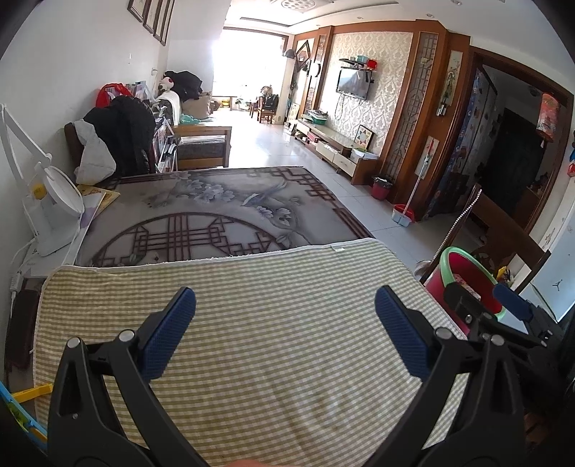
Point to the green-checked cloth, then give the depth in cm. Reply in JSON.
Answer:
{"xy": [251, 305], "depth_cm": 32.3}

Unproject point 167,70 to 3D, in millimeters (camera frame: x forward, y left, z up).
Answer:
(2362, 1778, 2338)

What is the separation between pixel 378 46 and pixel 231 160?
2.63 m

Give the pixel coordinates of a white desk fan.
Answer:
(54, 212)

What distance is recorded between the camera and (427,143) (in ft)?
6.27

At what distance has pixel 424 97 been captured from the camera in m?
1.73

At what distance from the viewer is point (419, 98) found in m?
1.82

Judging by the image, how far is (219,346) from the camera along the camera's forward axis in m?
0.26

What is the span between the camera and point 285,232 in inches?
19.00

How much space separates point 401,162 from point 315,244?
2319 mm

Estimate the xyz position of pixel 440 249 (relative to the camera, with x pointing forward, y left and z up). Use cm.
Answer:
(70.0, -59.7, -9.3)

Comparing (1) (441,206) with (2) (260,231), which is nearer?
(2) (260,231)

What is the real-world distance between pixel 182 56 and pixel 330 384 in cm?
381.6

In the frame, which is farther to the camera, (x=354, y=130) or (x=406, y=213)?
(x=354, y=130)

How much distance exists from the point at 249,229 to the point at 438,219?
9.355 feet

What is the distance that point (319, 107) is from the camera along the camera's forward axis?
3675 mm

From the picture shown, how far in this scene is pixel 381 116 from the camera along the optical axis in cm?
245.7

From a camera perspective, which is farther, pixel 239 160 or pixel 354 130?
pixel 354 130

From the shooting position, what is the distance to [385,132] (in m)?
2.44
